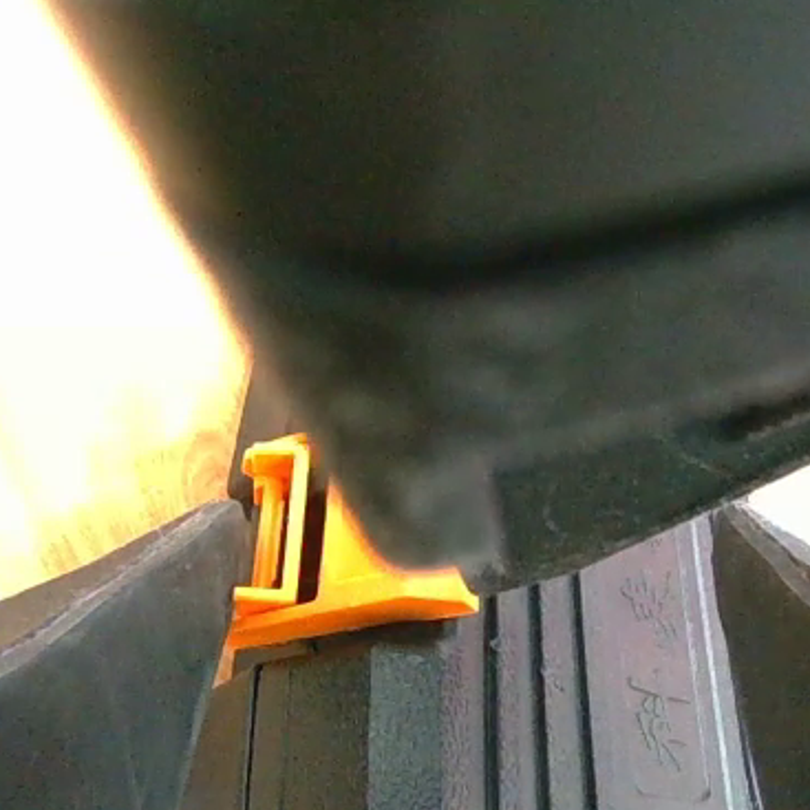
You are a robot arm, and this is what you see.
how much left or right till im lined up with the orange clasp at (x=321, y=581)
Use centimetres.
Probably 2.5cm left.
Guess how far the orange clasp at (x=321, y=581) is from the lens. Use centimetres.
The depth is 14.1cm.
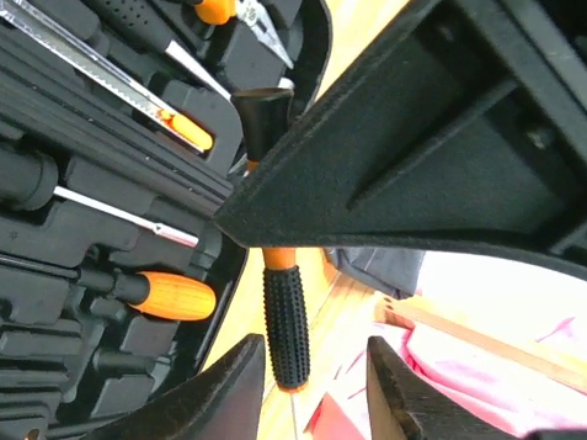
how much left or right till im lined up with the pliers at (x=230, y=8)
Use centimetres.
Probably 4.8cm left.
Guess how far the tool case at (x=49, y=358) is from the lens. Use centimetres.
The depth is 23.7cm.
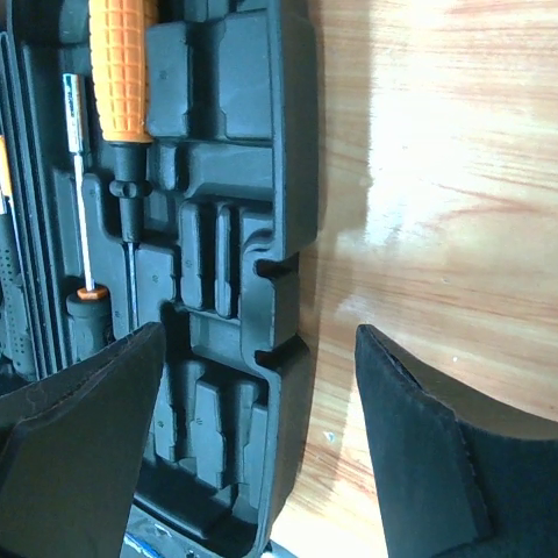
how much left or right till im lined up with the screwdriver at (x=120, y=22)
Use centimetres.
Probably 4.8cm left.
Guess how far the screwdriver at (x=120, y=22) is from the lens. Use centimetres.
The depth is 15.5cm.
